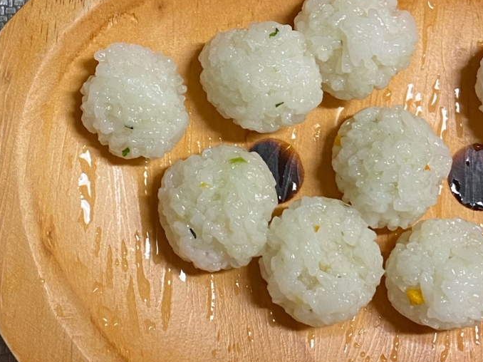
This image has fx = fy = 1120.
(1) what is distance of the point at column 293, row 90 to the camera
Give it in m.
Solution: Roughly 0.230 m from the viewpoint.
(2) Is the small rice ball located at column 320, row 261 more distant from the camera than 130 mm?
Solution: Yep.
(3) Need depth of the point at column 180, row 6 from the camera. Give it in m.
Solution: That's 0.244 m.
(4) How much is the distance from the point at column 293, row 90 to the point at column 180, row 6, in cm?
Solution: Around 3.2 cm.
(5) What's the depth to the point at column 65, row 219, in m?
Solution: 0.235 m or so.
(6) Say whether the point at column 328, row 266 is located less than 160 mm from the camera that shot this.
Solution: Nope.
